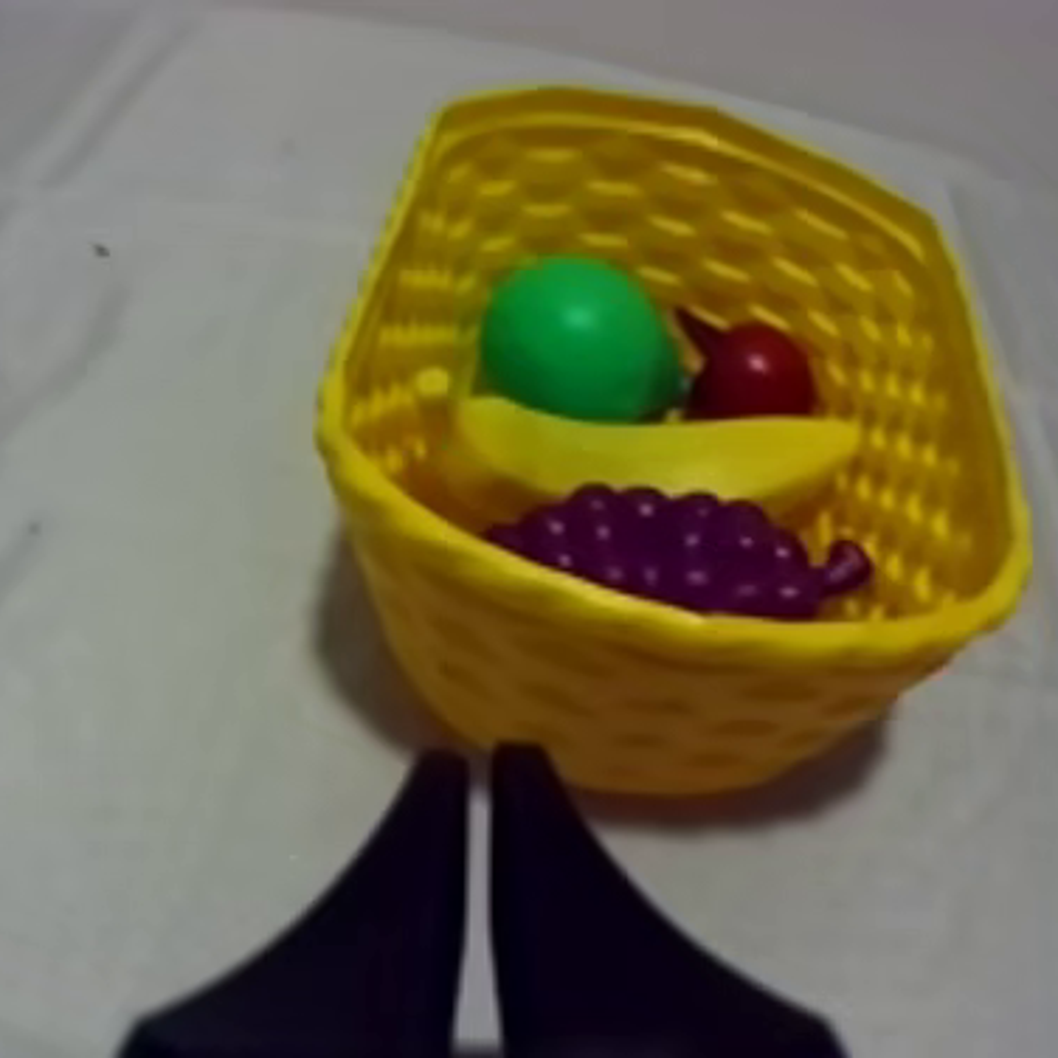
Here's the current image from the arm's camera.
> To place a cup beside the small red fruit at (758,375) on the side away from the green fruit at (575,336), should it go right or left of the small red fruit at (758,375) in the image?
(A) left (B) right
(B)
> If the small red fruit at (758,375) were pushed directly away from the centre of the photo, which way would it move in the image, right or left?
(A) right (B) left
(A)
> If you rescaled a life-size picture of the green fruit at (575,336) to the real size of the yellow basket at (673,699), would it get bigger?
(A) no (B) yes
(B)
